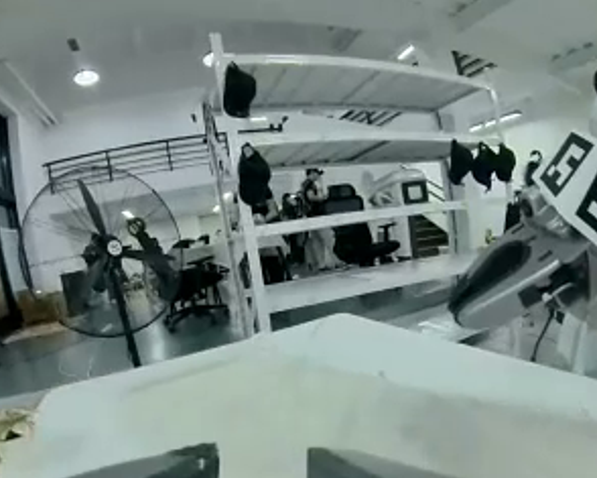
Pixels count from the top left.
Prompt: From where this photo was taken, how far away is the towel at x=425, y=424 (metres)? Answer in JSON.
Response: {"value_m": 0.27}

Prompt: From where this photo was taken, how far away is pixel x=279, y=297 (metres)? Answer in JSON.
Response: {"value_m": 1.59}

Prompt: From where this photo was taken, how far away is pixel x=141, y=312 (metres)? Answer in JSON.
Response: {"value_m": 1.32}

Prompt: From where this photo was taken, how far away is pixel x=409, y=37 (metres)? Answer in JSON.
Response: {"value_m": 2.69}

Prompt: From where this photo was taken, how far away is pixel x=114, y=245 (metres)? Answer in JSON.
Response: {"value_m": 1.19}

Prompt: From where this photo was taken, how far away is pixel x=313, y=340 (metres)? Answer in JSON.
Response: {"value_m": 0.59}

